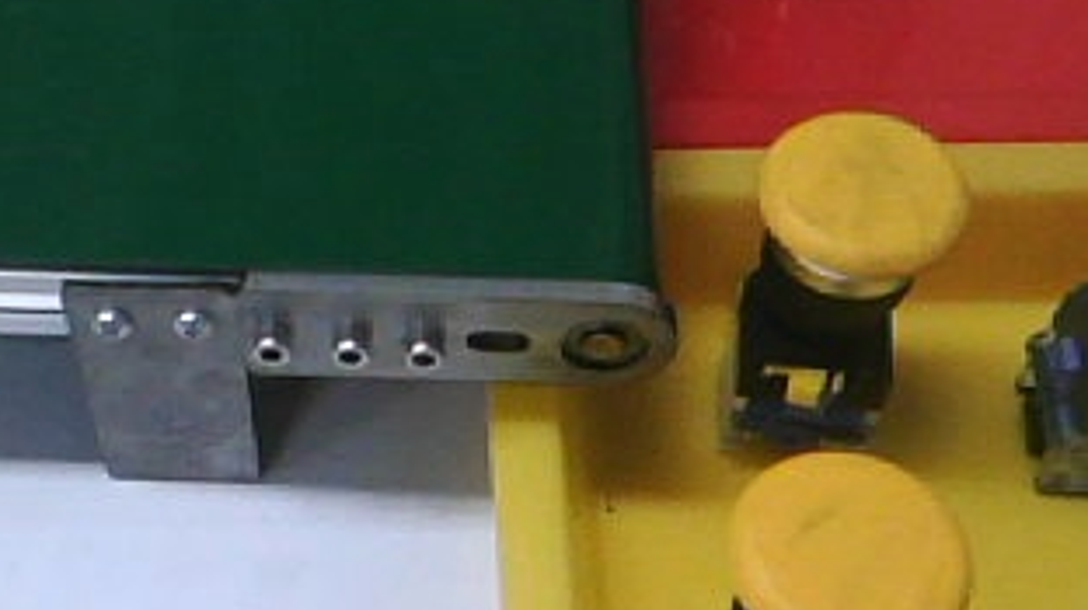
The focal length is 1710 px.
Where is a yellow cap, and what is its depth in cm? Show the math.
Position in the image: (849, 552)
Edge pixels: (734, 562), (967, 562)
Size in pixels = 967 - 734 = 233 px
True size ~ 3.6 cm
Distance = focal length * true size / size in pixels = 1710 * 3.6 / 233 = 26.4 cm
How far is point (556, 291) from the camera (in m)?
0.312
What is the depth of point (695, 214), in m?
0.377
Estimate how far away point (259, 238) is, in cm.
32.1
